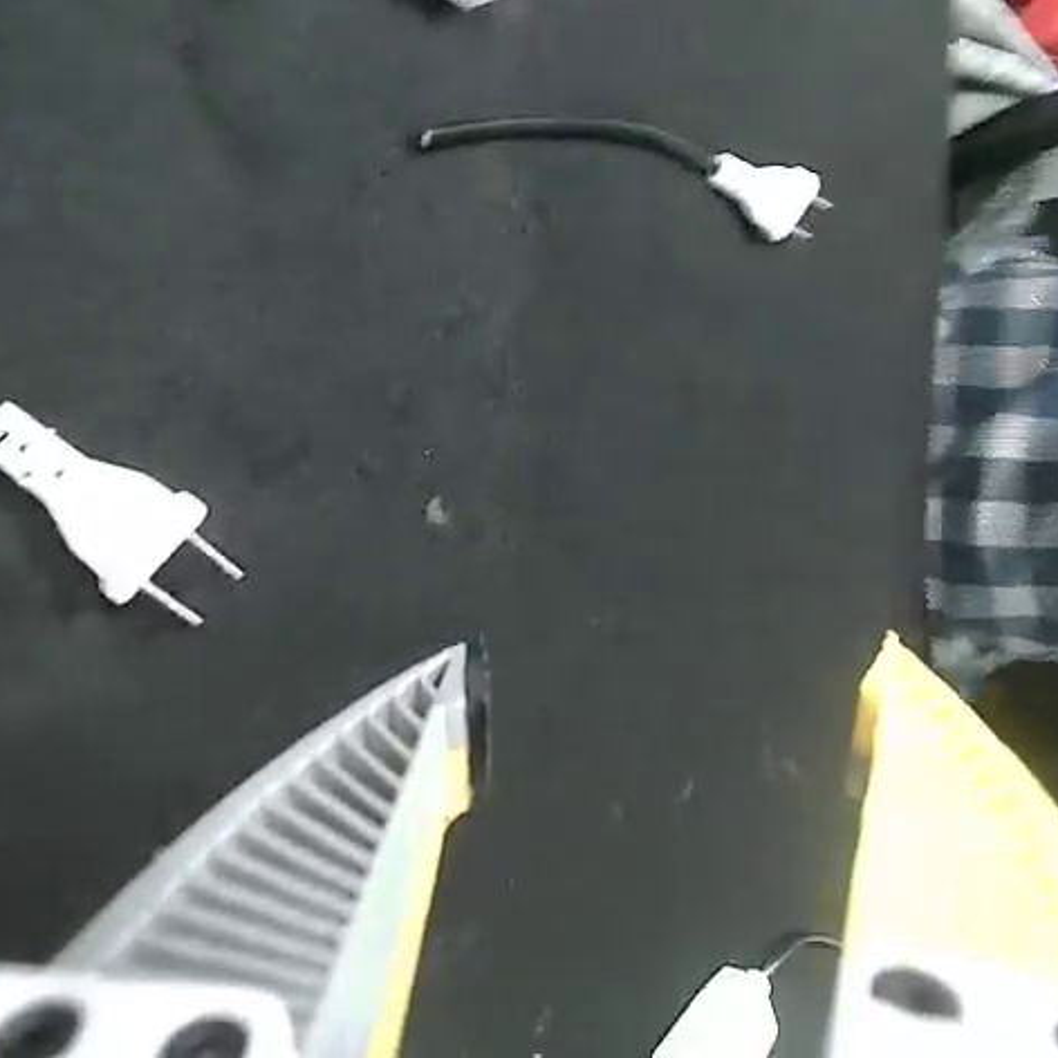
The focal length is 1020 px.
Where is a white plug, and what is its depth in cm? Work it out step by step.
Pixel: (772, 196)
Edges: (762, 233), (774, 167)
Size in pixels = √((774 - 762)² + (233 - 167)²) = 67 px
True size ≈ 2.3 cm
Distance from the camera = focal length × true size / size in pixels = 1020 × 2.3 / 67 = 35.0 cm
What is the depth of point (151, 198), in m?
0.19
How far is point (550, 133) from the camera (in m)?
0.26
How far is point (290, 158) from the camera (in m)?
0.21
